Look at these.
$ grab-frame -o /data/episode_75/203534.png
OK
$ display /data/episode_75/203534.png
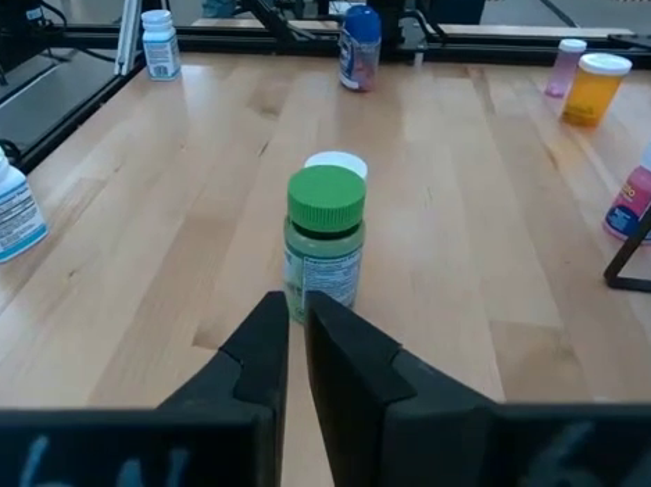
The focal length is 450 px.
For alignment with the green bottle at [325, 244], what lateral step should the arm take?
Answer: right 2.5 cm
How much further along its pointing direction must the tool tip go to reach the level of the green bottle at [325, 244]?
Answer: 13.5 cm
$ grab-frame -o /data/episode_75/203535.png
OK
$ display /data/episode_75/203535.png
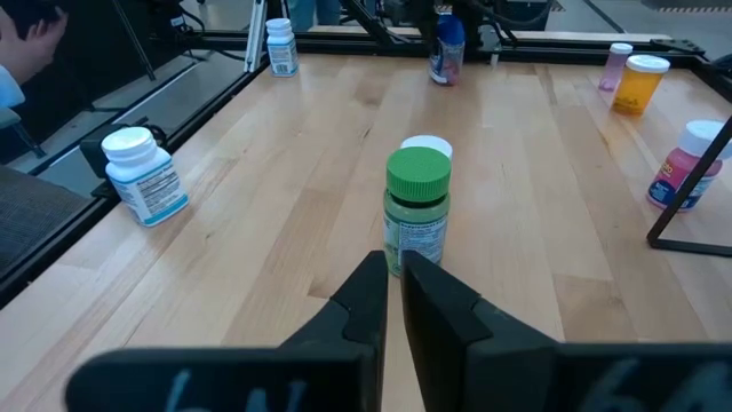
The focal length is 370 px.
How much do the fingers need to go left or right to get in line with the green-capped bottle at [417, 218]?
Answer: right 2.5 cm
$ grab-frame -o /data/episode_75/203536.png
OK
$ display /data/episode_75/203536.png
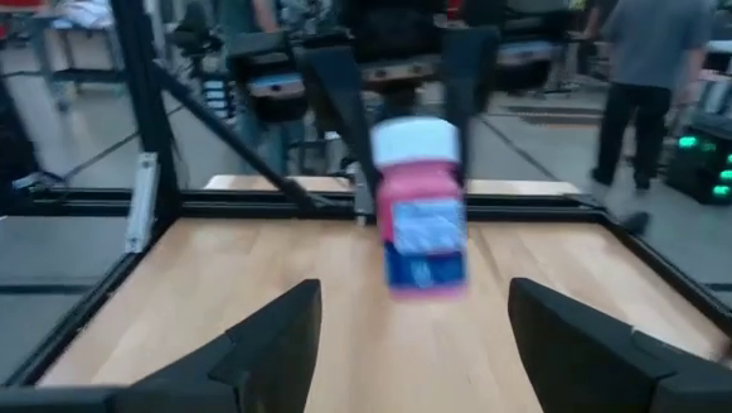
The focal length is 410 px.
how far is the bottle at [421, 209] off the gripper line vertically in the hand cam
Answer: up 0.6 cm
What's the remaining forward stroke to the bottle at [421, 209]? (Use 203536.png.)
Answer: 5.7 cm
